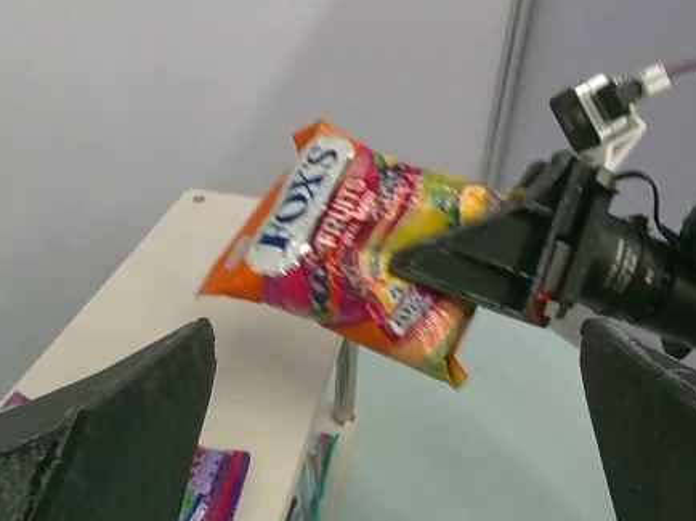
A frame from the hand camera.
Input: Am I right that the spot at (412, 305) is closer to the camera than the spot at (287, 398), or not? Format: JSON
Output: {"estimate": true}
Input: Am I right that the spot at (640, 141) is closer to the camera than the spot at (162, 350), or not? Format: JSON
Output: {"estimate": false}
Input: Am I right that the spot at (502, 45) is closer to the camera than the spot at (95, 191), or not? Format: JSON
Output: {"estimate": false}
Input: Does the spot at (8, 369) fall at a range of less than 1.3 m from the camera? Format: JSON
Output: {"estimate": true}
